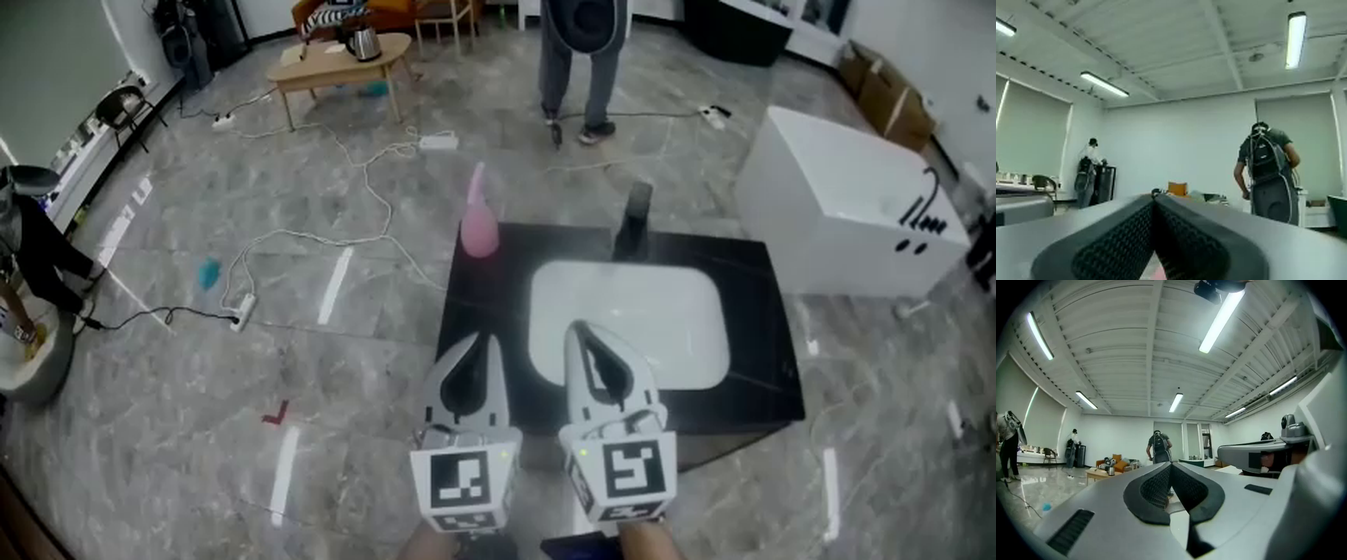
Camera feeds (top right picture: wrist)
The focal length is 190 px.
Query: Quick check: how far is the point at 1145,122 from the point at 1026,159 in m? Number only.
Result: 2.93
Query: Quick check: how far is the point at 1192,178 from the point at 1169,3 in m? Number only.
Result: 3.36
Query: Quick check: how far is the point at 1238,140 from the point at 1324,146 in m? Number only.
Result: 1.70
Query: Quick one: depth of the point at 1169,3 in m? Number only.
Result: 1.84
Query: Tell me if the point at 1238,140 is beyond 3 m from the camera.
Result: Yep
